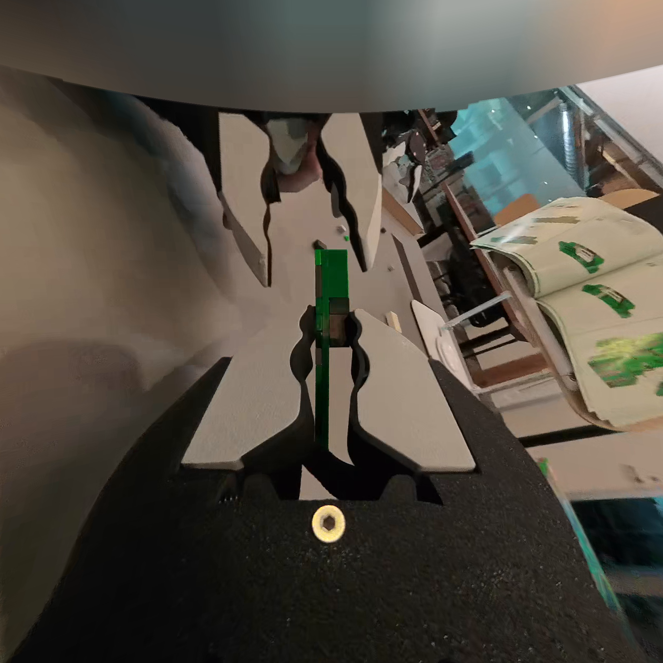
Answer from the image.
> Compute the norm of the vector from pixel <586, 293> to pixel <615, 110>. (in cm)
Around 481.3cm.
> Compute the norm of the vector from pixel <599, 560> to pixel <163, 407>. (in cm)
Around 425.2cm.
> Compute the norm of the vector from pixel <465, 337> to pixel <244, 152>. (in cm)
Around 409.2cm.
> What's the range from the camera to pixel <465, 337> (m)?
3.786m, roughly.
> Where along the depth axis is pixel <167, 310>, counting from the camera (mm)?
Estimated at 173mm.
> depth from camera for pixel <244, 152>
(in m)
Roughly 0.150m from the viewpoint.
